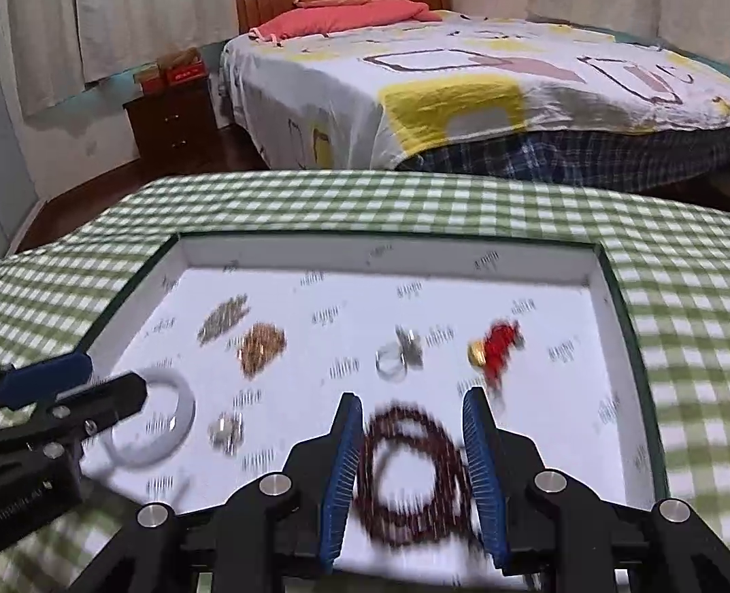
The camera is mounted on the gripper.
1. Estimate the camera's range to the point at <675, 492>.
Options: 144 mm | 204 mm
144 mm
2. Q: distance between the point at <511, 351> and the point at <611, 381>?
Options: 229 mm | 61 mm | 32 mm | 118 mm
61 mm
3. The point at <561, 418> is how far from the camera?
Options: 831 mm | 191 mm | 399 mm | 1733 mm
191 mm
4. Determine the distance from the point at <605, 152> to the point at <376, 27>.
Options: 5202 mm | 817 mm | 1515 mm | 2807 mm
1515 mm
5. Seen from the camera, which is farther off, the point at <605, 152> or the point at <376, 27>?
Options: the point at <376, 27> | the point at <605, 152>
the point at <376, 27>
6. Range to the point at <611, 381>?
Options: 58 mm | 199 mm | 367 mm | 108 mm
199 mm
